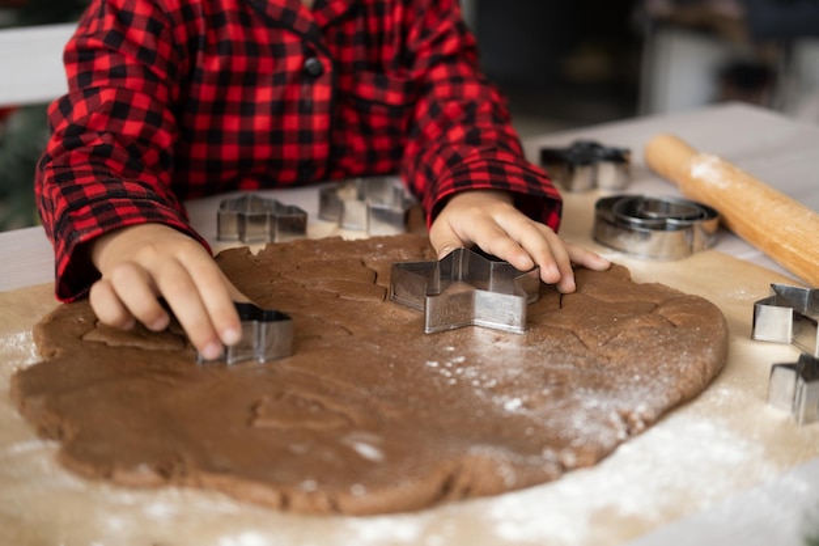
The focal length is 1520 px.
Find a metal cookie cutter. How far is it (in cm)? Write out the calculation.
Position in the image: (466, 291)
Opposite edges: (390, 286), (539, 296)
Size in pixels = sqrt((539 - 390)^2 + (296 - 286)^2) = 149 px
True size: about 7.9 cm
Depth = focal length * true size / size in pixels = 1520 * 7.9 / 149 = 80.6 cm
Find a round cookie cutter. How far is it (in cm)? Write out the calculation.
Position in the image: (656, 225)
Opposite edges: (594, 221), (716, 229)
Size in pixels = sqrt((716 - 594)^2 + (229 - 221)^2) = 122 px
True size: about 7.3 cm
Depth = focal length * true size / size in pixels = 1520 * 7.3 / 122 = 91.0 cm
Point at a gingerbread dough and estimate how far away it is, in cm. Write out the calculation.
Position in the image: (373, 388)
Opposite edges: (22, 409), (724, 362)
Size in pixels = sqrt((724 - 22)^2 + (409 - 362)^2) = 704 px
True size: about 33.0 cm
Depth = focal length * true size / size in pixels = 1520 * 33.0 / 704 = 71.2 cm
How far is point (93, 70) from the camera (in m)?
0.900
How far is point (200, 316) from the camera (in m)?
0.729
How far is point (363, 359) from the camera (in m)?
0.741
